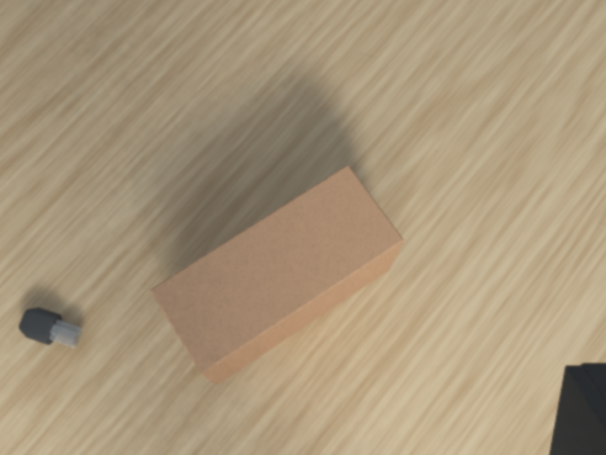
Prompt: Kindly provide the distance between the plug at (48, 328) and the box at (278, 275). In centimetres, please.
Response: That's roughly 14.2 centimetres.

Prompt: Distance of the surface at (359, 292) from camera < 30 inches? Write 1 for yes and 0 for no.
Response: 1

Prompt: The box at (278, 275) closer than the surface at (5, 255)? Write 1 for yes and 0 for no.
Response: 1

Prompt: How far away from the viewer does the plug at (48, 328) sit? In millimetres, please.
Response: About 391 millimetres.

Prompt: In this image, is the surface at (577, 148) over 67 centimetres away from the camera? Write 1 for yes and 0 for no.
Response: 0

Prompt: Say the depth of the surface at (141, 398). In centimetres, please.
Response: Roughly 39.3 centimetres from the viewpoint.

